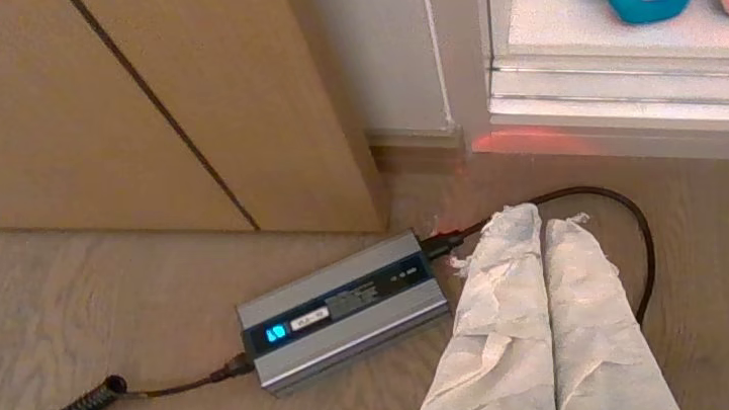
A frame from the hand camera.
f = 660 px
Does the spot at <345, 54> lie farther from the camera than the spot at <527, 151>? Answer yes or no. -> no
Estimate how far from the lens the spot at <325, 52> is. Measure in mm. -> About 590 millimetres from the camera.
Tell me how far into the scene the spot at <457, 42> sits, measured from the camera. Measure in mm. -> The spot at <457, 42> sits about 705 millimetres away.
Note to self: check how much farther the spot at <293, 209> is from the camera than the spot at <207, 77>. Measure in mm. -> About 206 millimetres.
